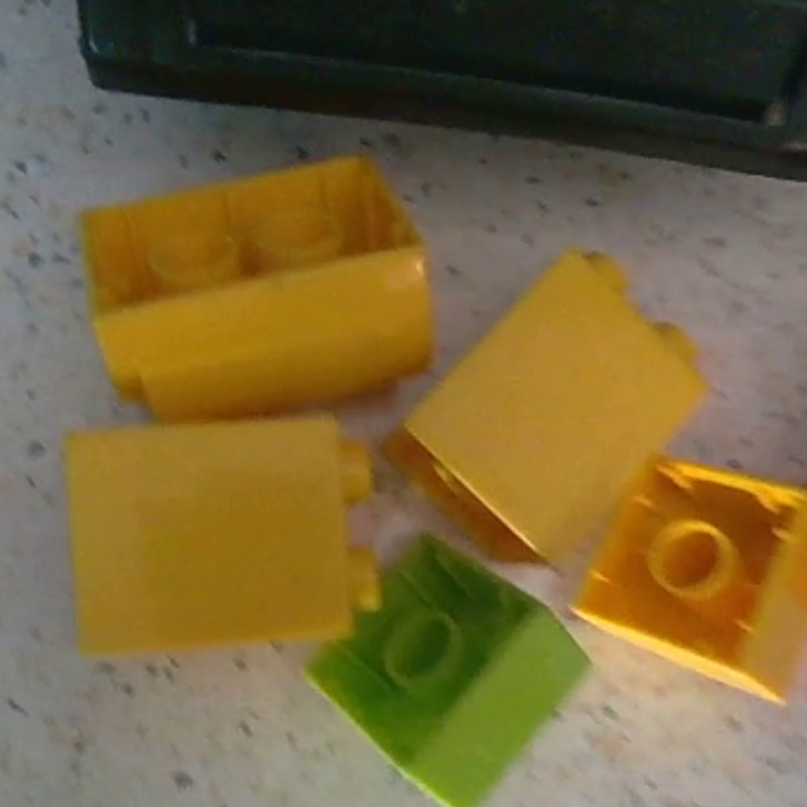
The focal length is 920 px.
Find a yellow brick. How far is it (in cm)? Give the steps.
Position in the image: (261, 292)
Edges: (96, 328), (425, 261)
Apparent span = sqrt((425 - 96)^2 + (328 - 261)^2) = 336 px
Real span: about 4.6 cm
Depth = focal length * real span / apparent span = 920 * 4.6 / 336 = 12.6 cm
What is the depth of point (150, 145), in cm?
16.0
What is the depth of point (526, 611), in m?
0.134
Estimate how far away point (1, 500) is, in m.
0.154
